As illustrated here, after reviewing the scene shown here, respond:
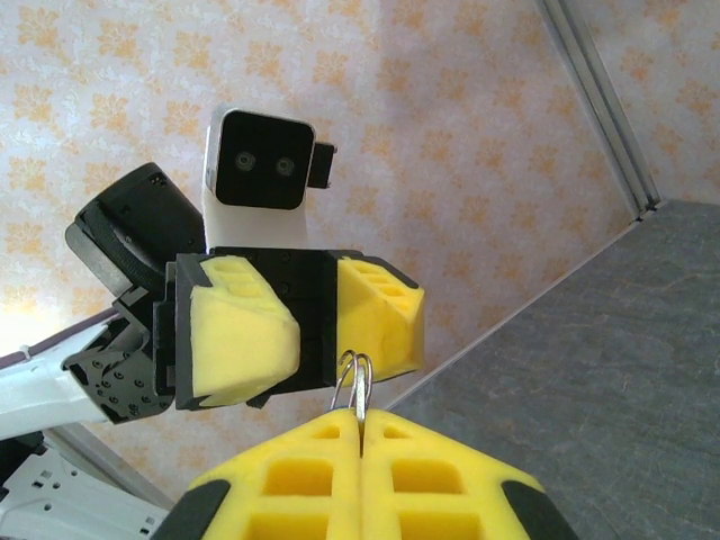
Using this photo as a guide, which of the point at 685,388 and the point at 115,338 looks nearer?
the point at 115,338

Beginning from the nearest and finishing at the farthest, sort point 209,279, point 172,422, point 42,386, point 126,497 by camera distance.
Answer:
point 209,279 < point 42,386 < point 126,497 < point 172,422

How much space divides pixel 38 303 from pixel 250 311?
0.691 meters

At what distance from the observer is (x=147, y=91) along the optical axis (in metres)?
0.602

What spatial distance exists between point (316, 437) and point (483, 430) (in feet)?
1.742

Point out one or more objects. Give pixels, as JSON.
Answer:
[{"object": "keyring", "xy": [356, 376]}]

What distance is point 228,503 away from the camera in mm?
59

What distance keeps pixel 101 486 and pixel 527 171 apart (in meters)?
0.711

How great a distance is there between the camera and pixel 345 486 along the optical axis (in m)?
0.063

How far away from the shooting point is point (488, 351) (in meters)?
0.670

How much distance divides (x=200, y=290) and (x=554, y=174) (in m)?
0.721

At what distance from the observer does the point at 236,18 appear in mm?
598

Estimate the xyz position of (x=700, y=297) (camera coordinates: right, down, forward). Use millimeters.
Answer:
(398, 37, 516)

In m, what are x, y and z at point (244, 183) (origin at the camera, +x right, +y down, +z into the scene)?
(-0.053, -0.036, 0.192)

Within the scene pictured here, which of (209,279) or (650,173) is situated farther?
(650,173)

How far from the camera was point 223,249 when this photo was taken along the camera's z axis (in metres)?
0.193

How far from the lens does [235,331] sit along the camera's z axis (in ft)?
0.438

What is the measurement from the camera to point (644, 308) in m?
0.553
